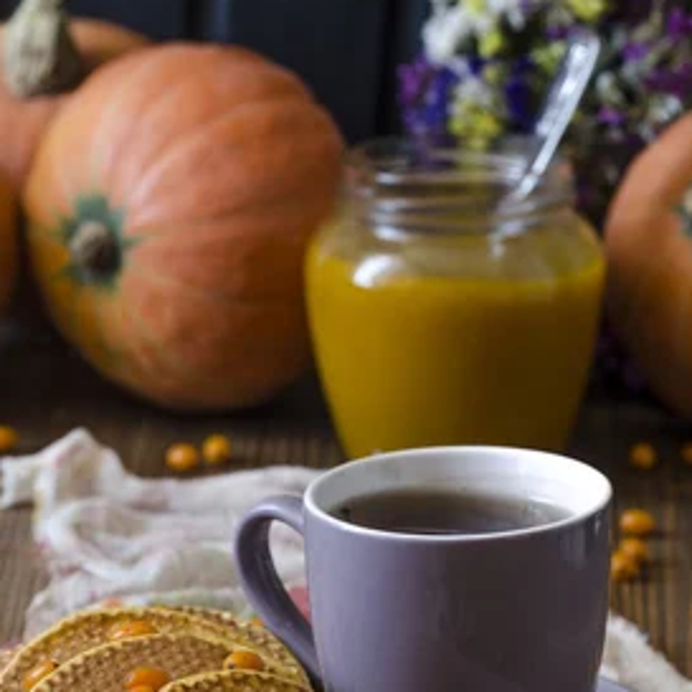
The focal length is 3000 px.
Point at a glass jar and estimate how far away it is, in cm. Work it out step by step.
Location: (452, 300)
Endpoints: (429, 143), (472, 442)
Size in pixels = sqrt((472 - 429)^2 + (442 - 143)^2) = 302 px
Actual size: about 12.8 cm
Distance from the camera = focal length * actual size / size in pixels = 3000 * 12.8 / 302 = 127.2 cm
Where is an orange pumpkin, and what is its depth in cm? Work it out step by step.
Location: (183, 221)
Endpoints: (176, 406), (191, 46)
Size in pixels = sqrt((191 - 176)^2 + (406 - 46)^2) = 360 px
Actual size: about 16.9 cm
Distance from the camera = focal length * actual size / size in pixels = 3000 * 16.9 / 360 = 140.8 cm
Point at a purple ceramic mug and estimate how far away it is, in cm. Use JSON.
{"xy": [454, 619], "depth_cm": 86.8}
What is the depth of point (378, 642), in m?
0.881
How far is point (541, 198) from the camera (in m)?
1.286
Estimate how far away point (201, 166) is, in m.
1.394
